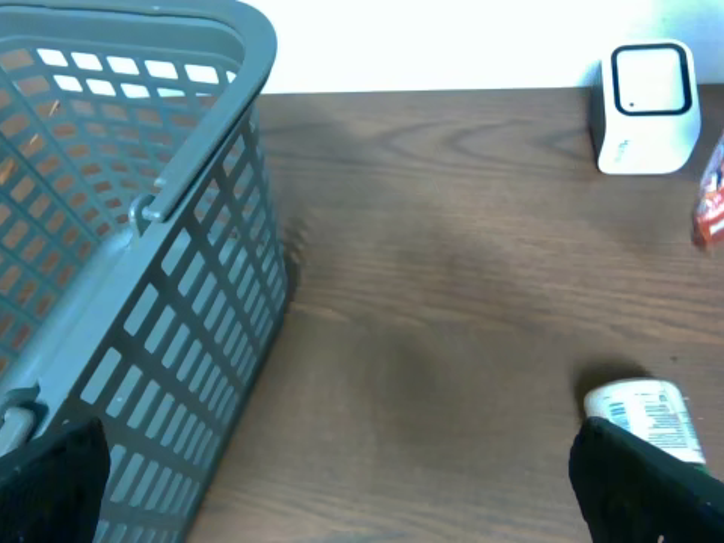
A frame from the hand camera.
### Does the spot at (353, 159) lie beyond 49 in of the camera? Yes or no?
no

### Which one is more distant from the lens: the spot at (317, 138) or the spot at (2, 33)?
spot at (317, 138)

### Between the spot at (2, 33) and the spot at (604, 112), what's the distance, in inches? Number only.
21.9

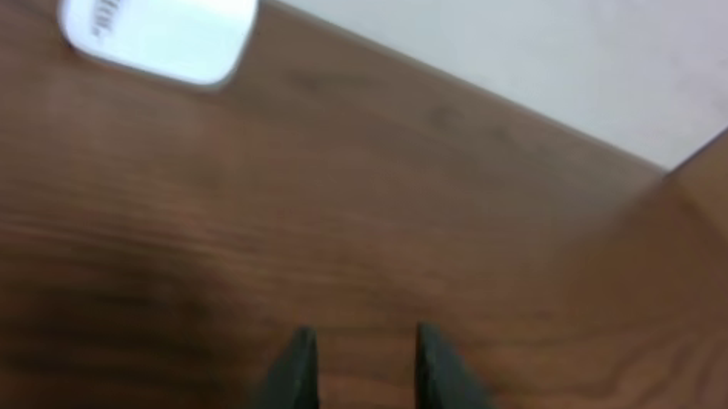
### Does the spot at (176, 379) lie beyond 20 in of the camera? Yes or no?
no

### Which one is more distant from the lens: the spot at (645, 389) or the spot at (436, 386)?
spot at (645, 389)

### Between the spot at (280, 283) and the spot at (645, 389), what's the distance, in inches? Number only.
10.5

